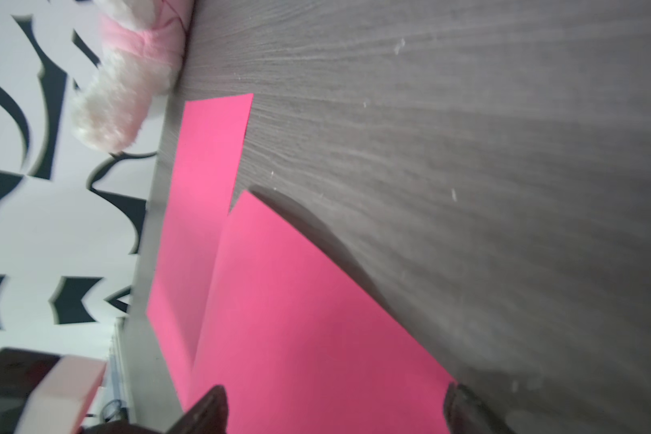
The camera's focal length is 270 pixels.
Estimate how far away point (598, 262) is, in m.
0.074
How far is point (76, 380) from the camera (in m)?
0.136
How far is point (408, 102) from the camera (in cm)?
12.0
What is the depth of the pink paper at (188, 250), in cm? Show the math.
Actual span ≈ 29.2 cm
Endpoints: (166, 362), (219, 98)
Span in pixels = √((219 − 166)² + (362 − 98)²) = 269 px
Distance = focal length × actual span / span in pixels = 270 × 29.2 / 269 = 29.3 cm
